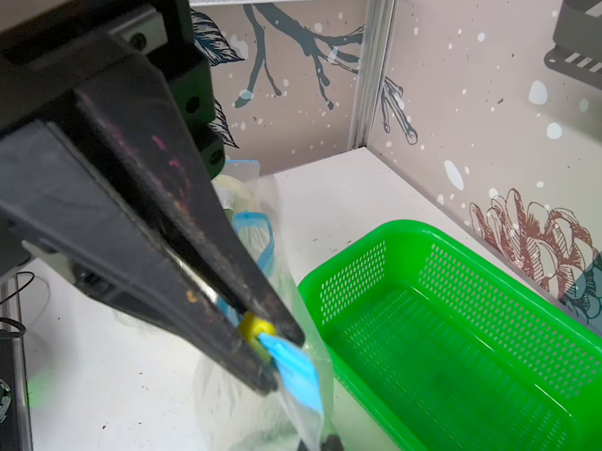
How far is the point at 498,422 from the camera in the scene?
1.416ft

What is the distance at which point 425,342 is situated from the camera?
19.98 inches

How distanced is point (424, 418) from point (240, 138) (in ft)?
1.946

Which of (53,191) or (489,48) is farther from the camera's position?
(489,48)

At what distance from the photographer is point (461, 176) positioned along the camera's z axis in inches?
28.62

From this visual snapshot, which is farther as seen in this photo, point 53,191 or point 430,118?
point 430,118

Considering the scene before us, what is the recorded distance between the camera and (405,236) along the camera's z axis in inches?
21.52

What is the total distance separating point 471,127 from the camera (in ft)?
2.249

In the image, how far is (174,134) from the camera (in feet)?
0.306

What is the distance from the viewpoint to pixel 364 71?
834 mm

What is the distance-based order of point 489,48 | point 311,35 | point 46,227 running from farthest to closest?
point 311,35 > point 489,48 > point 46,227

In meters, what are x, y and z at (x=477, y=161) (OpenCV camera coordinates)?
(0.339, -0.112, 0.688)

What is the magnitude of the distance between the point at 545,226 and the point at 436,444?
403 mm

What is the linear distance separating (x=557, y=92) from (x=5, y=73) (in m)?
0.668

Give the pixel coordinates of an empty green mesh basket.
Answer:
(469, 374)

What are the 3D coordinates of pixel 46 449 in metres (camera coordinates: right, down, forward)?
(-0.278, 0.230, 0.399)

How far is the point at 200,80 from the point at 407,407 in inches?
17.27

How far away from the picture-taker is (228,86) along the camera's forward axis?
0.707m
